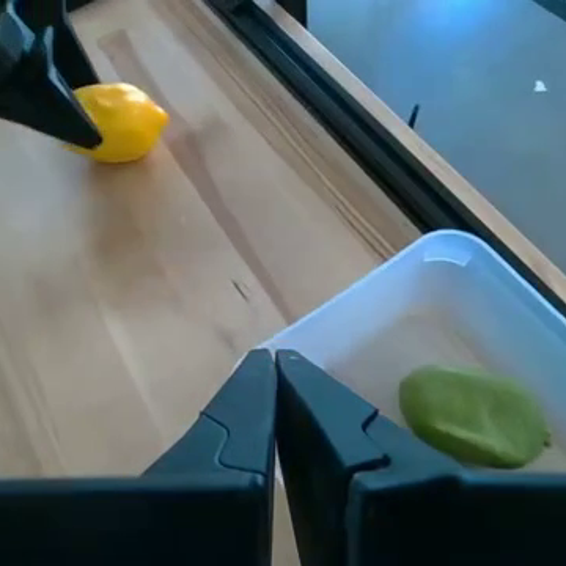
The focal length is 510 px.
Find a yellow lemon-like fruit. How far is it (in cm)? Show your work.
Location: (126, 115)
Edges: (115, 162), (124, 84)
Span in the image = √((124 − 115)² + (162 − 84)²) = 79 px
Real span ≈ 4.9 cm
Distance from the camera = focal length × real span / span in the image = 510 × 4.9 / 79 = 31.6 cm
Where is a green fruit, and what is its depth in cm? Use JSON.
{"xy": [472, 415], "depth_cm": 20.7}
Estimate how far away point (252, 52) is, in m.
0.383
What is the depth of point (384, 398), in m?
0.254
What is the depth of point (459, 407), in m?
0.210
